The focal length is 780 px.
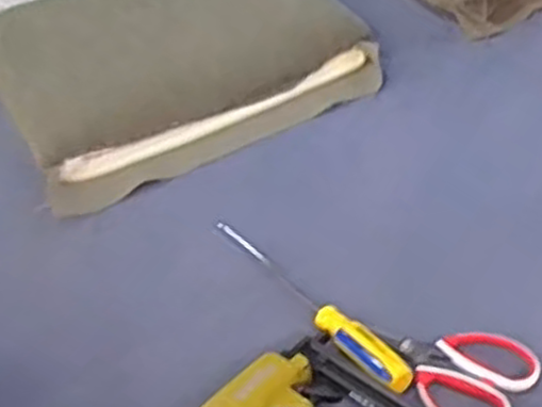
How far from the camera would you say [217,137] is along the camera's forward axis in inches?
39.07

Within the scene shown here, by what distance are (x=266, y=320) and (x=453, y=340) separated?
0.195 metres

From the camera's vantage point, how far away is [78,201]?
37.99 inches

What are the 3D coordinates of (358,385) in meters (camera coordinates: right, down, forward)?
(0.077, 0.154, 0.667)

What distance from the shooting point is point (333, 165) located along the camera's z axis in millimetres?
924

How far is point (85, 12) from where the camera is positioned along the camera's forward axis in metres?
1.185

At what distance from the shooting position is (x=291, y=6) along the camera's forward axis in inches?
40.57

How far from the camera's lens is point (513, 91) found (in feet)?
3.167

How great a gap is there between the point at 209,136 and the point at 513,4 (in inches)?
18.19

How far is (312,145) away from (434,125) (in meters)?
0.149

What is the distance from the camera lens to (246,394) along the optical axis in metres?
0.669

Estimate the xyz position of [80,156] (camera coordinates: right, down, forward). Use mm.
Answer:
(-211, -56, 999)

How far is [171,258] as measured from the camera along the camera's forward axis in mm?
894

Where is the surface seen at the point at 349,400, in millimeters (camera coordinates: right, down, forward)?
(69, 164, 657)

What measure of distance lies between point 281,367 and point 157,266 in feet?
0.850

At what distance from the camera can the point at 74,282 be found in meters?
0.907
